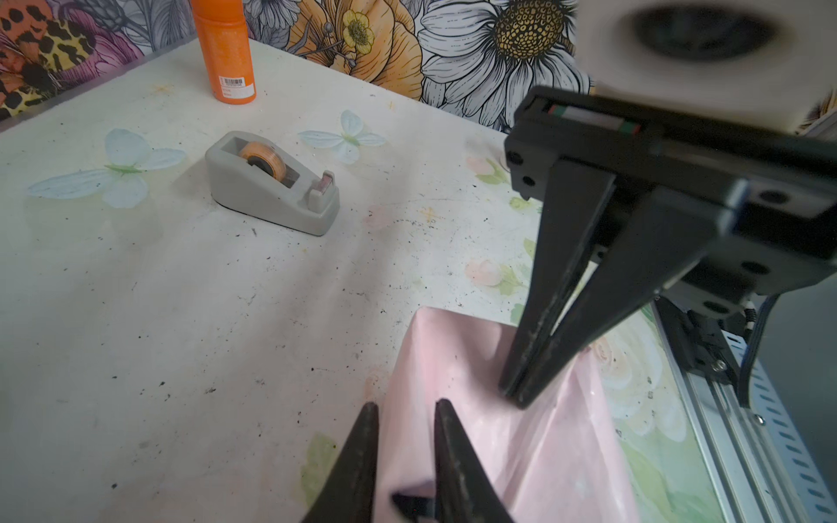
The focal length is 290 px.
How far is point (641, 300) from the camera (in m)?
0.087
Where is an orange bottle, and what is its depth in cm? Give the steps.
Pixel: (210, 22)
Edge pixels: (203, 54), (249, 46)
Apparent size = sqrt((249 - 203)**2 + (54 - 46)**2) = 47 px
Real size ~ 5.2 cm
Distance = focal length * real size / apparent size = 290 * 5.2 / 47 = 32.1 cm
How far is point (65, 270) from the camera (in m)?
0.225
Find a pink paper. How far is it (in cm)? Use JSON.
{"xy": [547, 449], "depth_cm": 10.0}
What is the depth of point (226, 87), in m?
0.371
